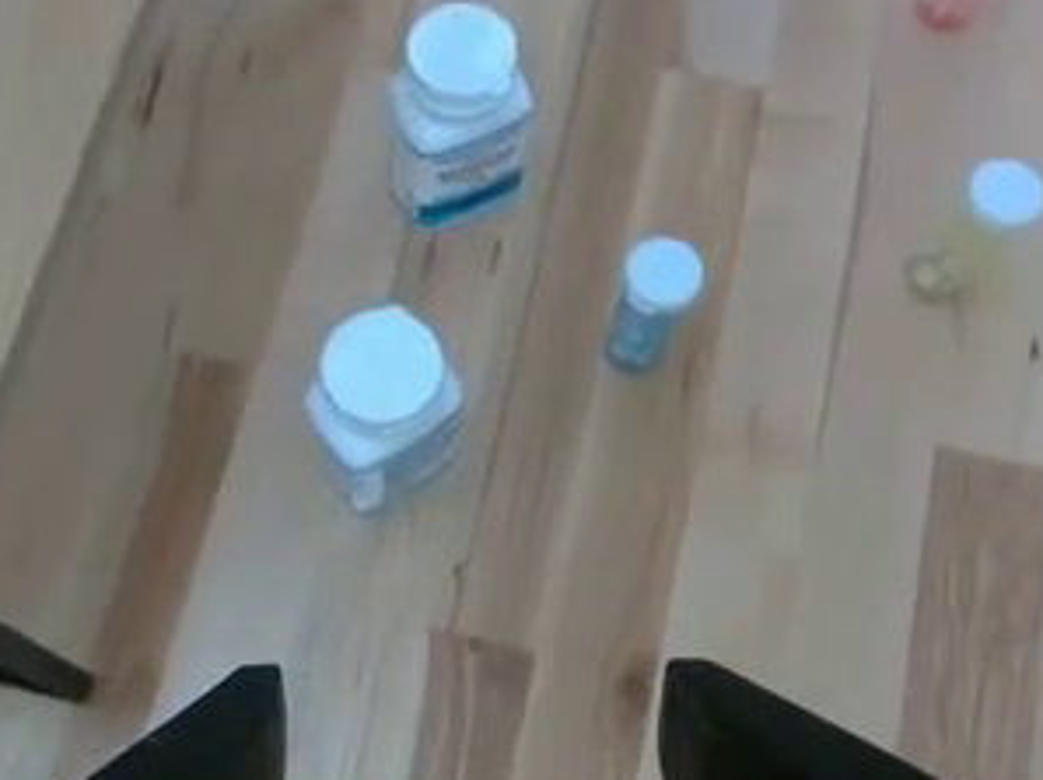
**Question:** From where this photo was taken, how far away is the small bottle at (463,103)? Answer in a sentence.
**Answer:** The depth is 39.6 cm.

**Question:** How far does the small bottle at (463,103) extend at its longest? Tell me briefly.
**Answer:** Best guess, 8.4 cm.

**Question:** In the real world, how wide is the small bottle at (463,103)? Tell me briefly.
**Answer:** roughly 5.0 cm

